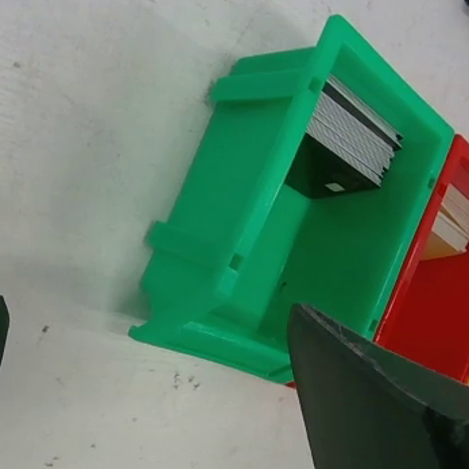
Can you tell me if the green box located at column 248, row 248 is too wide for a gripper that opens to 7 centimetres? yes
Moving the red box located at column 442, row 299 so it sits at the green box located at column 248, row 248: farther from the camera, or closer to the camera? closer
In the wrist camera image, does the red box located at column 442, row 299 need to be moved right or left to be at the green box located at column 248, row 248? left
